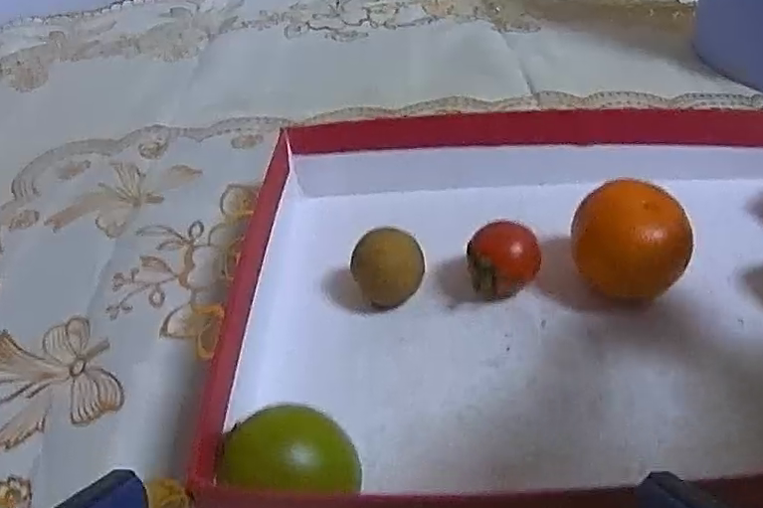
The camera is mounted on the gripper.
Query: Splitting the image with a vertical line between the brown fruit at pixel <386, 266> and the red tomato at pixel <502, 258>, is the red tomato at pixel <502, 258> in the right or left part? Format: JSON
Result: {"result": "right"}
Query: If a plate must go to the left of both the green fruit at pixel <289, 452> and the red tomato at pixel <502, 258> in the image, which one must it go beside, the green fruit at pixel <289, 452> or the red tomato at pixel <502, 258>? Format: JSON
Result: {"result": "the green fruit"}
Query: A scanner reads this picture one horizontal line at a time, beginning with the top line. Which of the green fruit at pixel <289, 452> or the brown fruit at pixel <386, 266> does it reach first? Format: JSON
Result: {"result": "the brown fruit"}
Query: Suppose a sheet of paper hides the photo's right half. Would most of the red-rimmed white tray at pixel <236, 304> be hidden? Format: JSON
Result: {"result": "no"}
